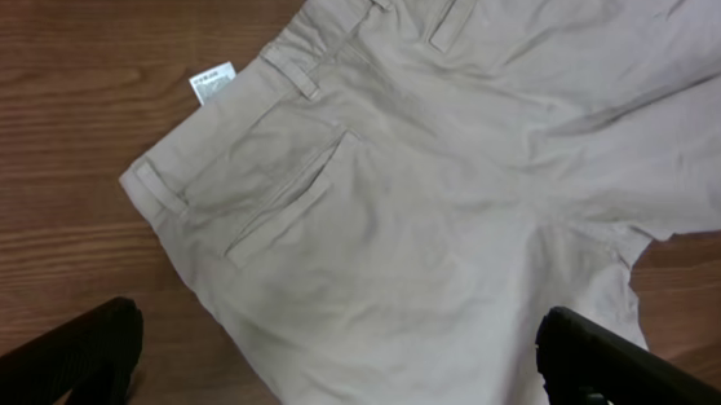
Say how far the tool tip is from the small white tag. (Unit: millimeters) Number only.
Answer: 297
Suppose you drive the end effector forward by 120 millimetres. Would you still come up short of the shorts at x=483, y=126? (yes/no)
Answer: yes
